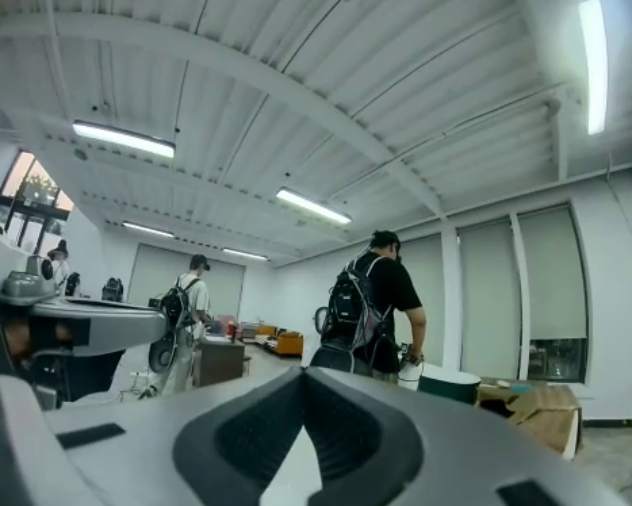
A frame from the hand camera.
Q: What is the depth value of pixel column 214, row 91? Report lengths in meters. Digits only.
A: 1.45
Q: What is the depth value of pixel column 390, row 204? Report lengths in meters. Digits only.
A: 3.17
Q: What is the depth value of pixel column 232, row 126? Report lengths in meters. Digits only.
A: 1.86
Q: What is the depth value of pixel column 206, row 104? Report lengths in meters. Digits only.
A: 1.57
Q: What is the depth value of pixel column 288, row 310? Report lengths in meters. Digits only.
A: 5.41
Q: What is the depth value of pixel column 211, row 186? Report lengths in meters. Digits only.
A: 2.76
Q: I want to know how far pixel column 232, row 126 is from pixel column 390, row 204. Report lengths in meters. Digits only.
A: 2.50
